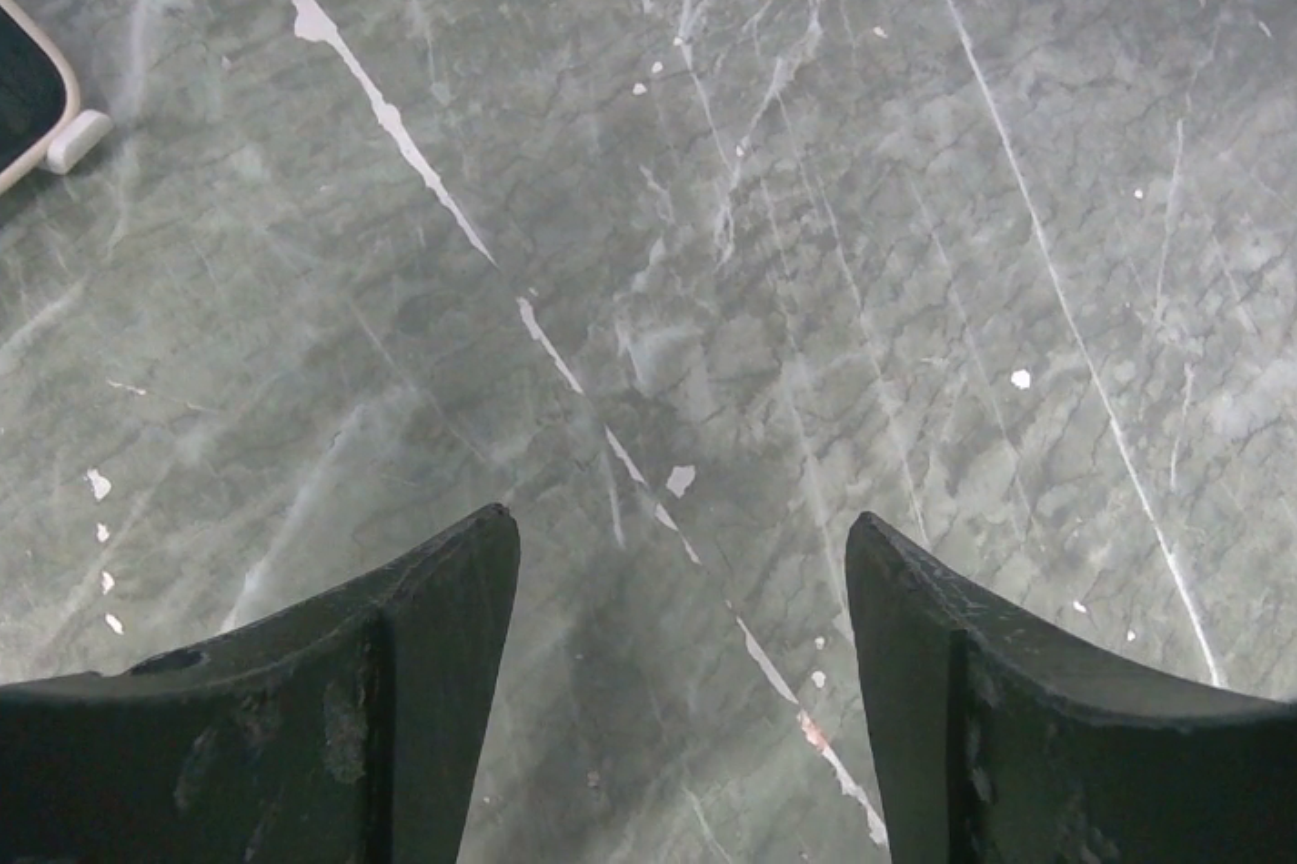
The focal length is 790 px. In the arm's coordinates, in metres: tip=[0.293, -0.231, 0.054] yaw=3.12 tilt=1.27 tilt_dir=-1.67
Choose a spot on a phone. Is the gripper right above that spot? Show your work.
Phone: pixel (20, 126)
Going straight down, the gripper lands at: (640, 571)
Gap right in the picture ≈ -0.143 m
Gap up in the picture ≈ 0.082 m
Picture right, in the arm's axes = (cos(yaw), sin(yaw)) = (cos(3.12), sin(3.12)) = (-1.000, 0.022)
Picture up, in the arm's axes = (-sin(yaw), cos(yaw)) = (-0.022, -1.000)
Move = gap right × picture right + gap up × picture up = -0.143 × (-1.000, 0.022) + 0.082 × (-0.022, -1.000) = (0.141, -0.085) m
New position = tip + move = (0.293, -0.231) + (0.141, -0.085) = (0.434, -0.316) m
Distance to move = √(0.141² + (-0.085)²) = 0.165 m
Lined up (within 0.02 m)? 0.165 ≥ 0.02, so no
